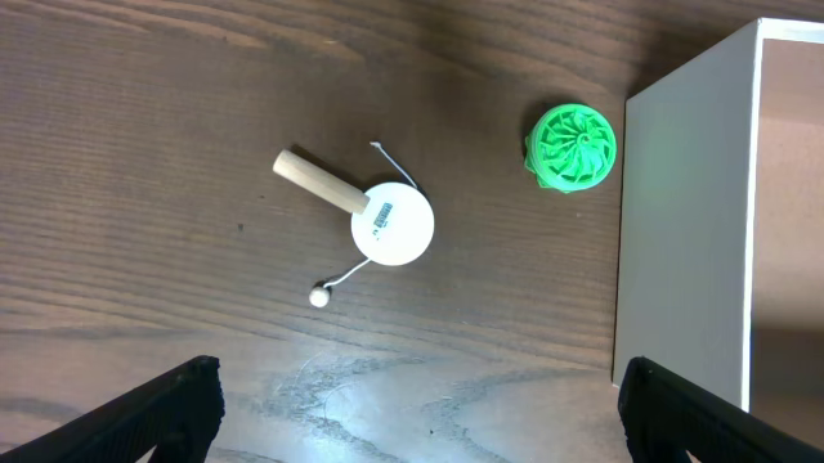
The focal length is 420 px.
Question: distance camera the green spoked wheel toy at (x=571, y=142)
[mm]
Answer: About 244 millimeters from the camera.

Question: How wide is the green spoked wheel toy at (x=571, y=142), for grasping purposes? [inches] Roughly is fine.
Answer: I'd put it at 2 inches.

